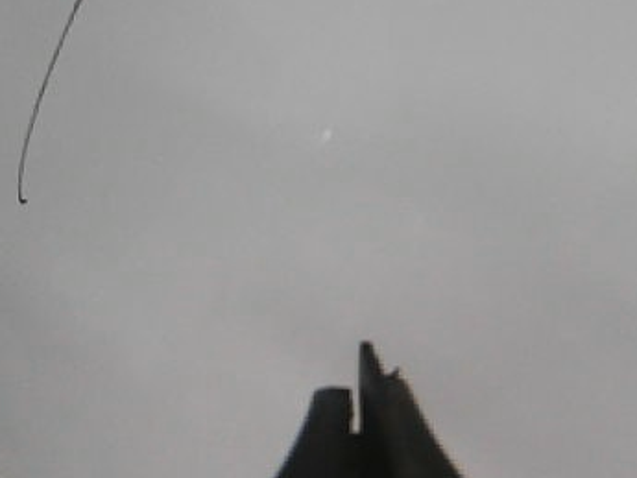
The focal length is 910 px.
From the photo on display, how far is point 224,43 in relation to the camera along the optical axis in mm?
386

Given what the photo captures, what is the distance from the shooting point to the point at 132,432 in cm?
42.7

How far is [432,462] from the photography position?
92 millimetres

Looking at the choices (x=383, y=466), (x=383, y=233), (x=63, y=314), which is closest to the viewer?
(x=383, y=466)

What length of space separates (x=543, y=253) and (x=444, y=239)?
3.9cm

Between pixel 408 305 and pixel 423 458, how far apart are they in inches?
10.67

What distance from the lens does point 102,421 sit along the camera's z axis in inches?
17.09

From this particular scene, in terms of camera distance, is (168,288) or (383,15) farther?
(168,288)

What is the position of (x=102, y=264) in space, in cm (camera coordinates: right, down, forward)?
(-10.0, 1.2, 42.5)

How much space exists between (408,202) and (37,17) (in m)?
0.200

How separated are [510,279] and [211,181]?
13.6 centimetres

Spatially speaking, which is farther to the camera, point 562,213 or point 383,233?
point 383,233

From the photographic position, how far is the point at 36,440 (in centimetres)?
45.1

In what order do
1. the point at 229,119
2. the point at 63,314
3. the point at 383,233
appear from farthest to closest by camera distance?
1. the point at 63,314
2. the point at 229,119
3. the point at 383,233

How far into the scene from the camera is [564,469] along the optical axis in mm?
344

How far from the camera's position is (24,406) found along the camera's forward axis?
452 mm

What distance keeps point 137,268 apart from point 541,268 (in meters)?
0.183

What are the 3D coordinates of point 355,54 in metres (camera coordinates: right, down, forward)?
(0.015, -0.074, 0.361)

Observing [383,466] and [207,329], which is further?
[207,329]

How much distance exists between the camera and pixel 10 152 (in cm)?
44.0

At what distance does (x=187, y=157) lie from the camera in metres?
0.400

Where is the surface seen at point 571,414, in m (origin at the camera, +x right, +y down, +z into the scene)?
(0.095, 0.065, 0.340)
